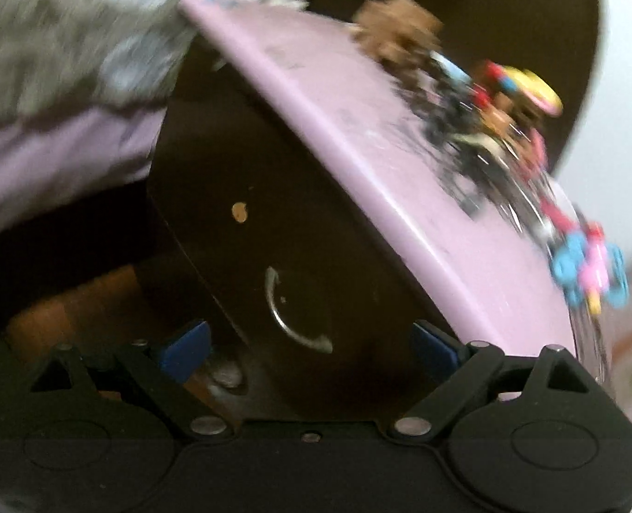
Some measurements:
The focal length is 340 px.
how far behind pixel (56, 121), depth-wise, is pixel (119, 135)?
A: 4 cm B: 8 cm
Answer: B
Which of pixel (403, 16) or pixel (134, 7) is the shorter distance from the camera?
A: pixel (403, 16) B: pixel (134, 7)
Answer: B
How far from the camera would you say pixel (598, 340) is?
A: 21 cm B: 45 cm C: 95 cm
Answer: A
